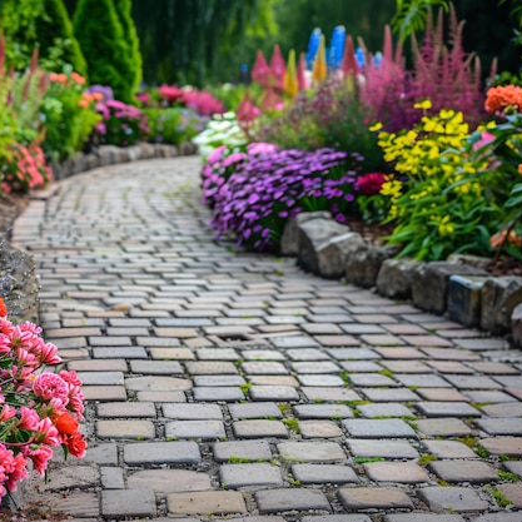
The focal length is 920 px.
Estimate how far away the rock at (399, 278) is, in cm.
530.5
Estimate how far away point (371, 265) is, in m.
5.64
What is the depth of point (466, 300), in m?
4.75
